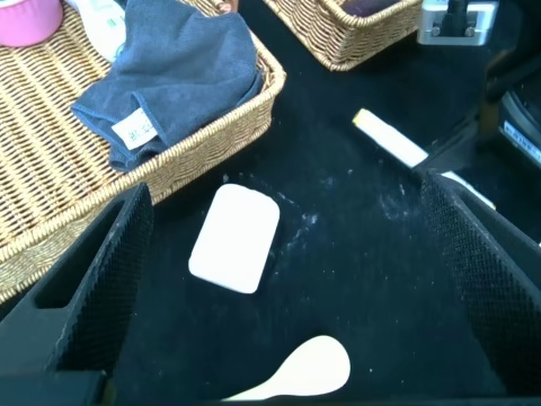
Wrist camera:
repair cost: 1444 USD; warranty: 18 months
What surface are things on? They are on a black, slightly smudged surface.
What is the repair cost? 1444 USD
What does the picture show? Two gripper fingers reach over a dark surface holding a white rounded block, a pale spoon-shaped item and a white stick-like item, with wicker baskets nearby, one holding a blue-grey cloth.
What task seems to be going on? The gripper seems to be about to pick up an item from the surface, perhaps to put it in a basket.
How far does the camera sit from point <523, 259>? Tell me briefly. The camera depth at point <523, 259> is 85 millimetres.
